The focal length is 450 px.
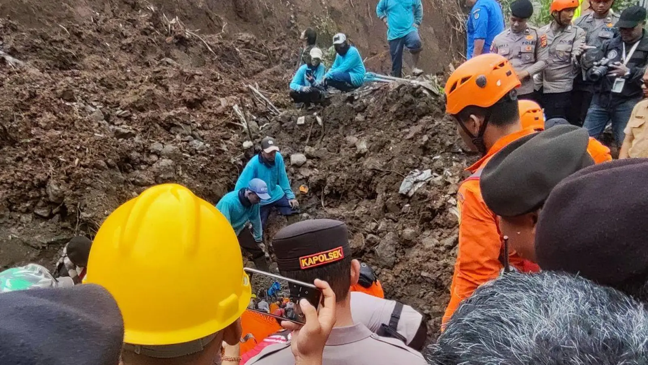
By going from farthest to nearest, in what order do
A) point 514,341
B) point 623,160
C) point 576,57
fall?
point 576,57 > point 623,160 > point 514,341

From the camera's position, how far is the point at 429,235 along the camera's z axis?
16.6 ft

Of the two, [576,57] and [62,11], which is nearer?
[576,57]

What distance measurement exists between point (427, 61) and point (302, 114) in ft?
19.8

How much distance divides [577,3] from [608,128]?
5.24ft

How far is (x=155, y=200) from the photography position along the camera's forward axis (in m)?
1.53

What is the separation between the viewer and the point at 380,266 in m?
5.09

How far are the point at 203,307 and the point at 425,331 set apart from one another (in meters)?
1.35

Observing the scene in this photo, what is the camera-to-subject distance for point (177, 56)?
348 inches

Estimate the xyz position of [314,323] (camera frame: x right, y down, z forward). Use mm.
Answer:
(-28, 419, 1324)

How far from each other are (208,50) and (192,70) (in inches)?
46.9

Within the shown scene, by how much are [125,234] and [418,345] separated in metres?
1.58

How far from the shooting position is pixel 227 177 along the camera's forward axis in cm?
706

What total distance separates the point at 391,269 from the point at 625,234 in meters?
4.24

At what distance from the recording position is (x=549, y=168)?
4.86 ft

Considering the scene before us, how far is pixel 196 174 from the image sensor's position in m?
6.61

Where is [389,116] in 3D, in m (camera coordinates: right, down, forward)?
(1.03, -1.03, 6.96)

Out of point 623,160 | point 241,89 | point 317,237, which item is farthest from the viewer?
point 241,89

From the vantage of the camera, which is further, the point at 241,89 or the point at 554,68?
the point at 241,89

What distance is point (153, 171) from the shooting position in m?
6.14

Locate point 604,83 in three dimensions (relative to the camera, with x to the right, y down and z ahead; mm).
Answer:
(2957, -1038, 4695)

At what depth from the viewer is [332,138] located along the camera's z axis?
7527 mm

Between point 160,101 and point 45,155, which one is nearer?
point 45,155
